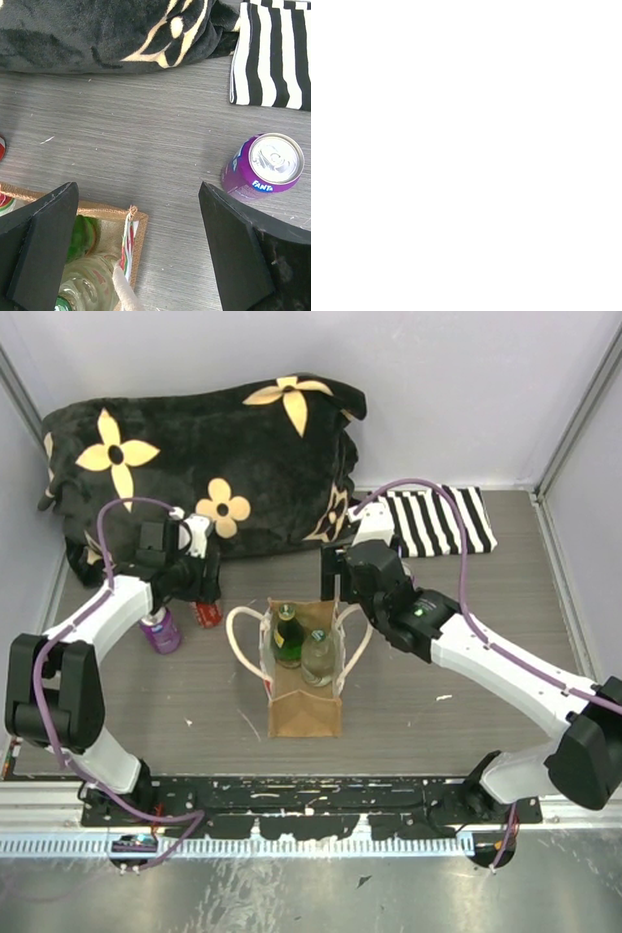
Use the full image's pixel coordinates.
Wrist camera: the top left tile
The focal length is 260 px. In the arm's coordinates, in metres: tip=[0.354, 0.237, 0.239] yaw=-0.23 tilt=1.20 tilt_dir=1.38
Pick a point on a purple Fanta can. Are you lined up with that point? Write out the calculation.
Purple Fanta can: pixel (263, 166)
Where the gripper would land if it went straight down: (156, 221)
Offset right in the image ≈ 0.113 m
Offset up in the image ≈ 0.042 m
Image right, in the arm's axes = (cos(yaw), sin(yaw)) = (cos(-0.23), sin(-0.23)) = (0.974, -0.228)
Image up, in the arm's axes = (-sin(yaw), cos(yaw)) = (0.228, 0.974)
Move = offset right * image right + offset up * image up = 0.113 * (0.974, -0.228) + 0.042 * (0.228, 0.974) = (0.120, 0.015) m
Target = tip + move = (0.354, 0.237) + (0.120, 0.015) = (0.474, 0.252) m
Distance to move = sqrt(0.120^2 + 0.015^2) = 0.121 m
Lined up (within 0.02 m)? 0.121 >= 0.02, so no
